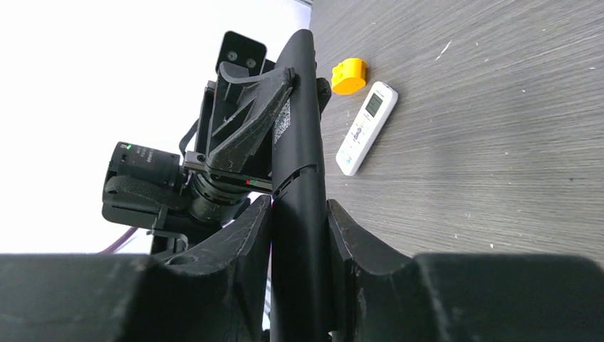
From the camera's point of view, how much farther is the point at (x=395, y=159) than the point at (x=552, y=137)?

152 mm.

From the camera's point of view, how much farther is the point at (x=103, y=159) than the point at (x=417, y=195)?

298 mm.

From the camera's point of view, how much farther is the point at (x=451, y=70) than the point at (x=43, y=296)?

295 mm.

